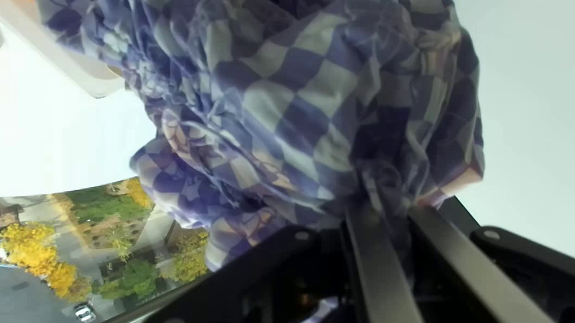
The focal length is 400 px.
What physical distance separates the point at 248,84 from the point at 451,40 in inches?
2.62

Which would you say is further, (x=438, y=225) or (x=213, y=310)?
(x=438, y=225)

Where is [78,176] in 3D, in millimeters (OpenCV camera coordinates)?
(-432, 32, 833)

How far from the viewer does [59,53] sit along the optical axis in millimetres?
425

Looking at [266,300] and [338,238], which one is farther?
[338,238]

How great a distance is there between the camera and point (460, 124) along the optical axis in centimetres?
13.4

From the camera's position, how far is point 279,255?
0.108 meters

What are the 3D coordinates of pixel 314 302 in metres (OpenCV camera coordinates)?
(0.008, 0.043, 0.122)

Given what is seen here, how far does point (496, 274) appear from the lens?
0.093 metres

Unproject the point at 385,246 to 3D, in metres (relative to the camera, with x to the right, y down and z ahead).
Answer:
(0.026, 0.022, 0.105)

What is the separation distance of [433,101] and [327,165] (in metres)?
0.040

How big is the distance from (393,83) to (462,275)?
0.196 feet

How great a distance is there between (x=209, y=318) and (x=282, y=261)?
0.086ft

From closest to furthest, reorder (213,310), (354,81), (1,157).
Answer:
(213,310) → (354,81) → (1,157)

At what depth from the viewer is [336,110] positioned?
116 millimetres

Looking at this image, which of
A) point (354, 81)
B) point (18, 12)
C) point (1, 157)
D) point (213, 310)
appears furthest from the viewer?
point (1, 157)

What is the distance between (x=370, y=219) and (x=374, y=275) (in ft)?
0.090

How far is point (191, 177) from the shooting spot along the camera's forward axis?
6.35 inches

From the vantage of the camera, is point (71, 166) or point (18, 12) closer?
point (18, 12)

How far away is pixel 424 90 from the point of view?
0.407ft

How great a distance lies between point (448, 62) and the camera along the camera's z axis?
12.6 centimetres

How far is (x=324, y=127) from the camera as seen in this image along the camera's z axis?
0.387 ft

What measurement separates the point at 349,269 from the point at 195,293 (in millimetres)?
38
